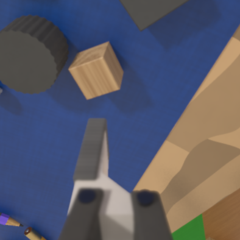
what depth is the spot at pixel (62, 124) at
around 0.22 meters
Of the cap at (28, 54) and the battery at (38, 239), is the latter farther from the camera?
yes
In terms of distance to the camera, which is greater: the cube at (97, 70) or the spot at pixel (161, 180)?
the spot at pixel (161, 180)
I'd like to know the distance between the battery at (38, 239) and the cap at (28, 54).
around 0.25 meters
